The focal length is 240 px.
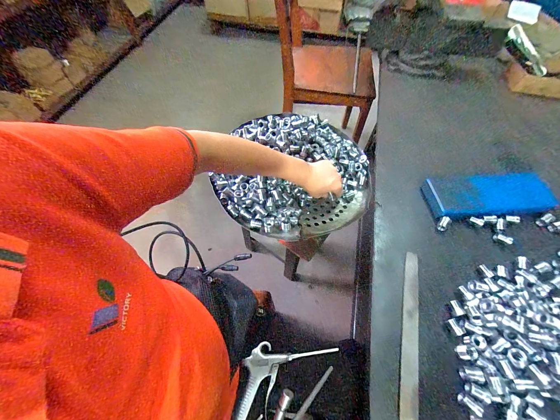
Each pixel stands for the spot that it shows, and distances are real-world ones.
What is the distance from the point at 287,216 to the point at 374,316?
0.794 ft

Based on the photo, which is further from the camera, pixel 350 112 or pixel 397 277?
pixel 350 112

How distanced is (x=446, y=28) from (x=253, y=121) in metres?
0.676

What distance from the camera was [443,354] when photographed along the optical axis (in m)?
0.368

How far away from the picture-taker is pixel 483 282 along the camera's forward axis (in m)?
0.405

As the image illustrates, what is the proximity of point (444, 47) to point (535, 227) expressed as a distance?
617 millimetres

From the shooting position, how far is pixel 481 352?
0.349m

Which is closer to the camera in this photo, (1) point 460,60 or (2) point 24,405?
(2) point 24,405

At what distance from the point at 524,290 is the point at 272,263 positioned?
30.00 inches

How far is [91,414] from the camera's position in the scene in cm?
17.2

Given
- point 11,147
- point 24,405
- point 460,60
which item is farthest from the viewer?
point 460,60

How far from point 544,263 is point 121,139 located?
690 millimetres

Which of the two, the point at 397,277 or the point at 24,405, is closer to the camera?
the point at 24,405

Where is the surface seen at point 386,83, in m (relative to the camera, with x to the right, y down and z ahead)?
(0.373, -0.443, 0.826)

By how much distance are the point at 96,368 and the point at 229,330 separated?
27.2cm

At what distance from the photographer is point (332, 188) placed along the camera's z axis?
0.496 m

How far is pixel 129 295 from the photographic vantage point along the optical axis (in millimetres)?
231

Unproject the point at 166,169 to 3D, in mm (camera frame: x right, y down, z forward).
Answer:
(-141, -51, 293)

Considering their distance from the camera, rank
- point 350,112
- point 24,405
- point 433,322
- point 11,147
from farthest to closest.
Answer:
1. point 350,112
2. point 433,322
3. point 11,147
4. point 24,405

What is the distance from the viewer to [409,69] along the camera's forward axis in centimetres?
79.3

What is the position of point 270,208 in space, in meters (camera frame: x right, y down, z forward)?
(-0.020, -0.002, 0.502)

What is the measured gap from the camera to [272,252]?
3.342 ft

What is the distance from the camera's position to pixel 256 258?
1.024 m
